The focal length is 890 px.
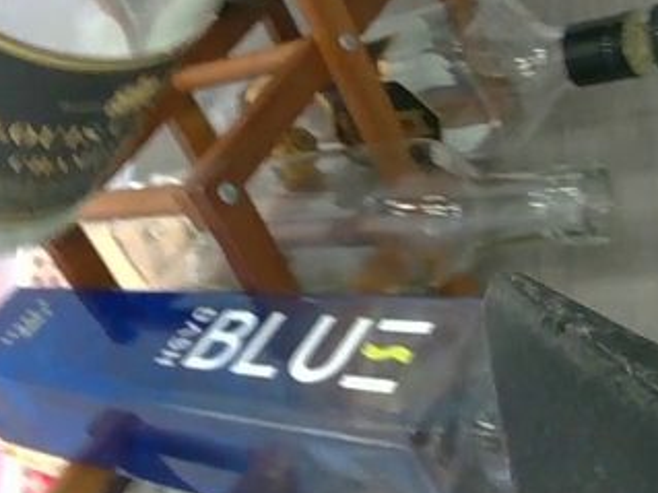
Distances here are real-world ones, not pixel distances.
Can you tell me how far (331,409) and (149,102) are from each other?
109 millimetres

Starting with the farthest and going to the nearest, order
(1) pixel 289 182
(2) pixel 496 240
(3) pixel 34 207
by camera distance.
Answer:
(1) pixel 289 182 → (2) pixel 496 240 → (3) pixel 34 207

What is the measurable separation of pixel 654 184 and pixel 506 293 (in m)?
0.35

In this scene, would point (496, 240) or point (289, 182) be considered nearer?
point (496, 240)

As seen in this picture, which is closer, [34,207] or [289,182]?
[34,207]

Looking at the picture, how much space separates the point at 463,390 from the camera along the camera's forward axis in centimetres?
26.0

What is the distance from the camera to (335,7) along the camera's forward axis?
1.280 feet

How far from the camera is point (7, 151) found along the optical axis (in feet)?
0.69

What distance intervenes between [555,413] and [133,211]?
0.27m

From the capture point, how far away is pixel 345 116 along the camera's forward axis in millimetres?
440

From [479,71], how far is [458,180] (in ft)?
0.24

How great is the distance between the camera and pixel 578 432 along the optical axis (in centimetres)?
11.5

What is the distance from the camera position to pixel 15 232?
240 mm

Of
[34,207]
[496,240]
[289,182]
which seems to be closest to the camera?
[34,207]

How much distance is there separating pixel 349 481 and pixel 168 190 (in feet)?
0.45

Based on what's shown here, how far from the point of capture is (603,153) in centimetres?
48.1

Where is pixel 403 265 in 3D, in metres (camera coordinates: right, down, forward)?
(0.030, 0.007, 0.376)

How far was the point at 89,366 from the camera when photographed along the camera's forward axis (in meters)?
0.35

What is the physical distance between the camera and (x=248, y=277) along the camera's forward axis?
0.35 meters

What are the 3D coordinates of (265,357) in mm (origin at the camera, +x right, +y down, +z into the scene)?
(-22, 37, 302)

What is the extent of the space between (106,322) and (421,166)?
16.3 centimetres

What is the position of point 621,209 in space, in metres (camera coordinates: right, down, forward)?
(0.148, -0.020, 0.473)

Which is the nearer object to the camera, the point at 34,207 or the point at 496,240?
the point at 34,207
